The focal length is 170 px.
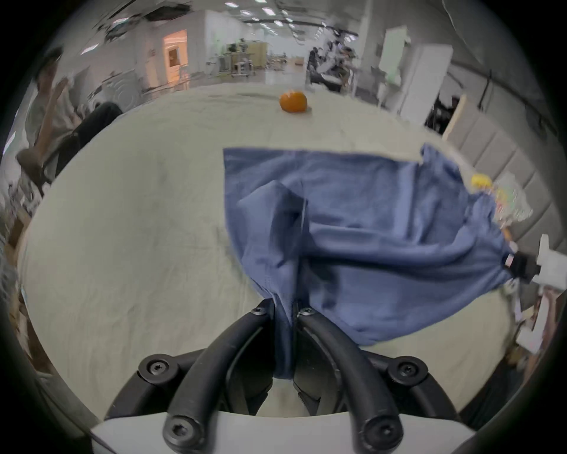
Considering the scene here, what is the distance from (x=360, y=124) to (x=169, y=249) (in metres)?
0.507

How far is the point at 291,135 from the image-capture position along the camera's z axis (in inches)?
10.92

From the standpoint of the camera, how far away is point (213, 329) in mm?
109

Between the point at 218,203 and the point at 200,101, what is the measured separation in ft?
1.615

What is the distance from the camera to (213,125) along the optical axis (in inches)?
11.20

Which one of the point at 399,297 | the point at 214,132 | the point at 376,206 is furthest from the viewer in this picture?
the point at 214,132

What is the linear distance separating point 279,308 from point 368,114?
2.216 ft

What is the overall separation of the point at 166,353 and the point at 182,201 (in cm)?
15.8

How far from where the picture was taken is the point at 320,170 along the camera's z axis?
20.3 cm

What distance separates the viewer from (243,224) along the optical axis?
0.464ft

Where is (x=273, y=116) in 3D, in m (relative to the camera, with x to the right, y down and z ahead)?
(-0.024, -0.247, 0.322)

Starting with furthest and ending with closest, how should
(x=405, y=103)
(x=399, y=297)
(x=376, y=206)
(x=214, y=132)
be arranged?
(x=405, y=103) → (x=214, y=132) → (x=376, y=206) → (x=399, y=297)

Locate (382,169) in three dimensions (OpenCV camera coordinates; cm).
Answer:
(15.2, -9.0, 22.1)

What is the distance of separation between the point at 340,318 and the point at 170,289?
0.146m

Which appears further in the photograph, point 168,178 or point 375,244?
point 168,178

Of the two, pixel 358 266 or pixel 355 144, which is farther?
pixel 355 144

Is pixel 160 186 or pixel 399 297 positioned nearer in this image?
pixel 399 297

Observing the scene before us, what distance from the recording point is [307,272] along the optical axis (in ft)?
0.427

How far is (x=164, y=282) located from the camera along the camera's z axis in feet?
0.398

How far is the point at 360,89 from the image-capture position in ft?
11.212

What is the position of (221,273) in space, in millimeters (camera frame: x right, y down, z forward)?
(-54, 40, 135)

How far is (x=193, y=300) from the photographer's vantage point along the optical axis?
0.119 meters

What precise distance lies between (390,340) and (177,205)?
261 millimetres
